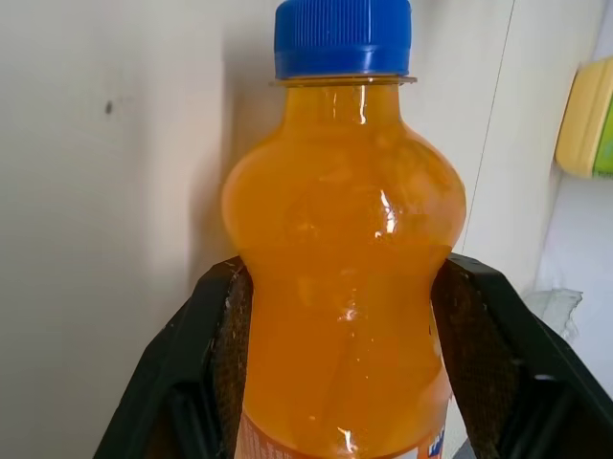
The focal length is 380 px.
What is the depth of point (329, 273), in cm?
8.1
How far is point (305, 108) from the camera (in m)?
0.083
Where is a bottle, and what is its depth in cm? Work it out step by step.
Location: (345, 287)
Opposite edges: (227, 229), (462, 229)
Span in pixels = 462 - 227 = 235 px
True span ≈ 5.5 cm
Depth = focal length * true span / span in pixels = 380 * 5.5 / 235 = 8.9 cm
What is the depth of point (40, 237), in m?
0.073
